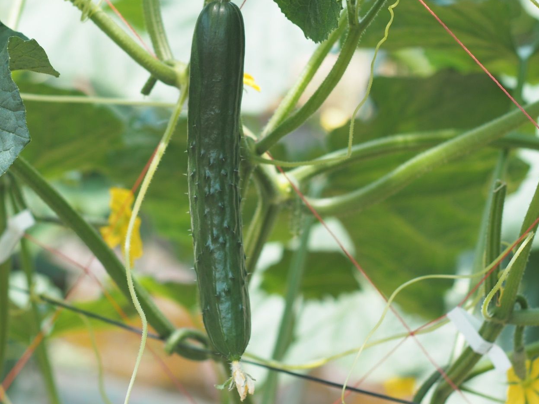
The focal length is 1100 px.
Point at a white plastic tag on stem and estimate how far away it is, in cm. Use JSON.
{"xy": [479, 340], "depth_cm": 63.5}
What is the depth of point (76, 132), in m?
0.888
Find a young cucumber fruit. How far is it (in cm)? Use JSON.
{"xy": [218, 175], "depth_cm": 55.7}
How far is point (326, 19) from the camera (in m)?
0.589
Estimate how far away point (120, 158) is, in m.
0.909
